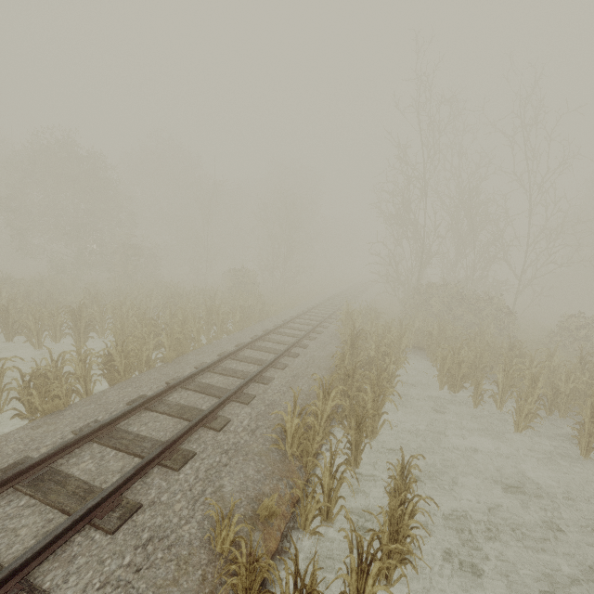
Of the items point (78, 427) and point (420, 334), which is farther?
point (420, 334)

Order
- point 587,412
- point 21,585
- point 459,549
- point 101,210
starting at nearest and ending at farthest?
1. point 21,585
2. point 459,549
3. point 587,412
4. point 101,210

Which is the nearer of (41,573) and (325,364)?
(41,573)

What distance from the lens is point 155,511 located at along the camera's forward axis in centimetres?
427

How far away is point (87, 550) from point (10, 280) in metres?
19.1

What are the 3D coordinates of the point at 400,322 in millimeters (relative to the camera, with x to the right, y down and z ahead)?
(4892, 1206, 14039)

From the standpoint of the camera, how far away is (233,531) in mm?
3836

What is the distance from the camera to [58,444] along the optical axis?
5469mm

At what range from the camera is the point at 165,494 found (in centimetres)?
455

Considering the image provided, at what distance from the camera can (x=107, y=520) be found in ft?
13.1

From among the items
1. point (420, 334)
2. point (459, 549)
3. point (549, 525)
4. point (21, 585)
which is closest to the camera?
point (21, 585)

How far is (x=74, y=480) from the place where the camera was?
182 inches

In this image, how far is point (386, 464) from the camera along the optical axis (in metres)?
6.93

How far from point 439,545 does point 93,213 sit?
28957 mm

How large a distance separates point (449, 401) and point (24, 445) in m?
11.3

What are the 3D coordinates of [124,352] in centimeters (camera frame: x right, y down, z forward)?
(-539, 173, 930)

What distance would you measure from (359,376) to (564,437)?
5.89 m

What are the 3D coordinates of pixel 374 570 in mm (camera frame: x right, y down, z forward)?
(844, 2977, 3234)

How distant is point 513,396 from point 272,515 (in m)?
7.53

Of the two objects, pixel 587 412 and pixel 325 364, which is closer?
pixel 587 412

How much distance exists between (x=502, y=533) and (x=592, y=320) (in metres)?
15.4
